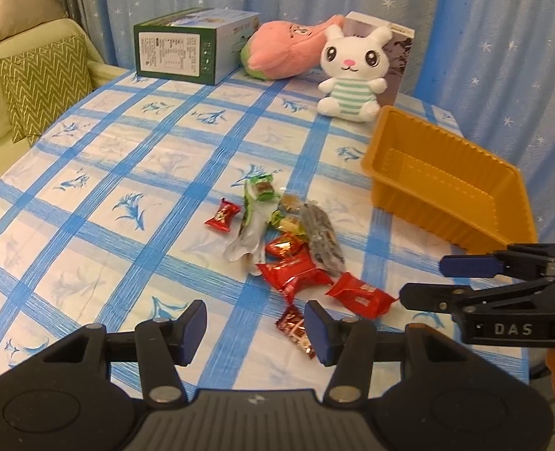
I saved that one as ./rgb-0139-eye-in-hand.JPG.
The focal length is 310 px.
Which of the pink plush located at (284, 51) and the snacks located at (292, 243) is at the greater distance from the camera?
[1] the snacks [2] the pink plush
2
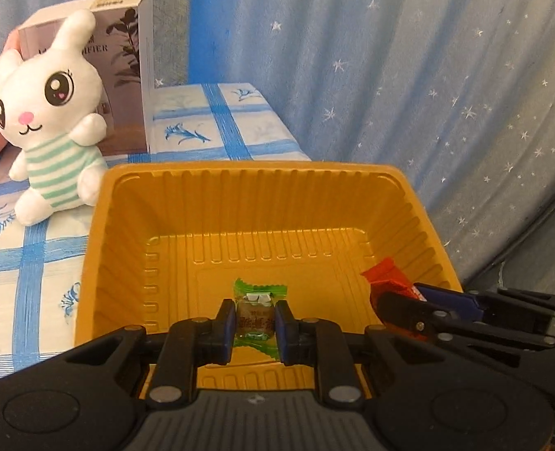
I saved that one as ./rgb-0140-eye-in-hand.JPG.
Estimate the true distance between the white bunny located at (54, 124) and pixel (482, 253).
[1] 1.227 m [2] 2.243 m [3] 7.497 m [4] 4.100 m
1
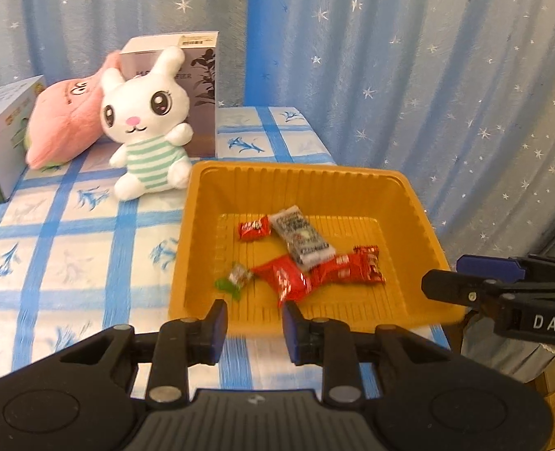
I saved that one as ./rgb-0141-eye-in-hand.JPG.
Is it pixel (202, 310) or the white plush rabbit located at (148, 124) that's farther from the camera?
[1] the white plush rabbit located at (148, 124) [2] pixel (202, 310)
1
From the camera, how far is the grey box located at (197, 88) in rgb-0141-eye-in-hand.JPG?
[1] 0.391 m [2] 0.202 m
1
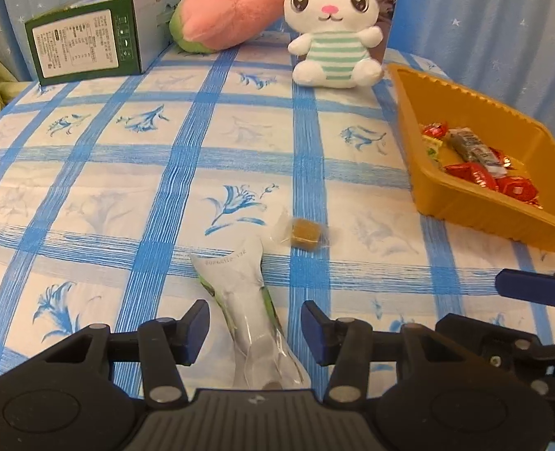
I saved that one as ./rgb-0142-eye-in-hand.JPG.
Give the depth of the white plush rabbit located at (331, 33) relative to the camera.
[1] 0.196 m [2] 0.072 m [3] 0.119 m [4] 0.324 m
4
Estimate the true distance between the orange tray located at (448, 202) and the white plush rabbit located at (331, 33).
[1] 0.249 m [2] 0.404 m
1
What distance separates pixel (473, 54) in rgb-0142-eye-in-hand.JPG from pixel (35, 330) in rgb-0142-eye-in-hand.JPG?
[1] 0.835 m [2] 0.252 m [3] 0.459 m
1
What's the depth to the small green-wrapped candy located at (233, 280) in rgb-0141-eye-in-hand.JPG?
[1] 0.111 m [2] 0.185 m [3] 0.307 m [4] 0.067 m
3
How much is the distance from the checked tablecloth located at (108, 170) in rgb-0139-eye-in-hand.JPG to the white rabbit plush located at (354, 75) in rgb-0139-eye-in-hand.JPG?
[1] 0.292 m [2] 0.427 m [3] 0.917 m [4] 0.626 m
2
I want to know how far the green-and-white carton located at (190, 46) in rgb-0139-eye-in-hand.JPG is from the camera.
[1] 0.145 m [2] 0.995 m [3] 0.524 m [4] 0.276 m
3
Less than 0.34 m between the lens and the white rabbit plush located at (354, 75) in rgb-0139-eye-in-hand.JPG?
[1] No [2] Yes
1
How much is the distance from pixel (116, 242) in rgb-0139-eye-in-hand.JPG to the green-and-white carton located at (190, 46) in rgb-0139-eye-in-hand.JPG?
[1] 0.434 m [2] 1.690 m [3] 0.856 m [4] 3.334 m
1
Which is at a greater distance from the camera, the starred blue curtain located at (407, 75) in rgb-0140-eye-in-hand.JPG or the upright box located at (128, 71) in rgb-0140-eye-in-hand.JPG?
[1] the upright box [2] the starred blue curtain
2
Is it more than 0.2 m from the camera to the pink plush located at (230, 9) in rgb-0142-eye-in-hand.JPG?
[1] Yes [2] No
1
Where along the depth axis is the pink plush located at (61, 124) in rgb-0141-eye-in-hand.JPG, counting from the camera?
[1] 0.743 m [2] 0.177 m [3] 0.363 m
3
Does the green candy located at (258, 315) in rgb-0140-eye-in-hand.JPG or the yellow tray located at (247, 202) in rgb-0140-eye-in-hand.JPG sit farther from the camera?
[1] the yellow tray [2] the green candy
1
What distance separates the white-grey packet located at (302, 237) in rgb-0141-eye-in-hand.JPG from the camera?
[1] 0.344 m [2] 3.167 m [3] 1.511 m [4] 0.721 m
1
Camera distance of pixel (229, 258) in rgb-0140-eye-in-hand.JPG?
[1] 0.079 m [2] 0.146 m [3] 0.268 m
3
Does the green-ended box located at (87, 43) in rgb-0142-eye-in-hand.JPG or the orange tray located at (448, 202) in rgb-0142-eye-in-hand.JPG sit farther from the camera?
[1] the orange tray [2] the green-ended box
2
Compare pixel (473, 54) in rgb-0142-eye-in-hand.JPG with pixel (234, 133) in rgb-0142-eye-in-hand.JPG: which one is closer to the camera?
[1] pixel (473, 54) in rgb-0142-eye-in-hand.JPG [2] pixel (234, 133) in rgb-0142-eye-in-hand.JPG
2
